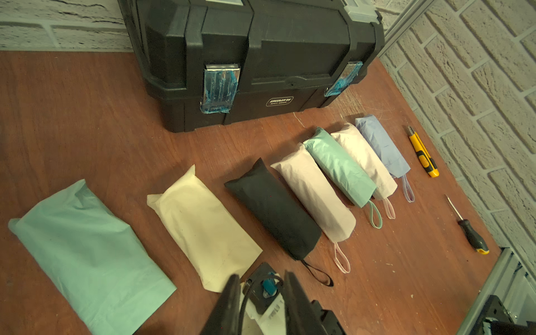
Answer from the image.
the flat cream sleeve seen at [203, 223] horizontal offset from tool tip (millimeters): 88 left
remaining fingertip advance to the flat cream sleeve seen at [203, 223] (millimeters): 149
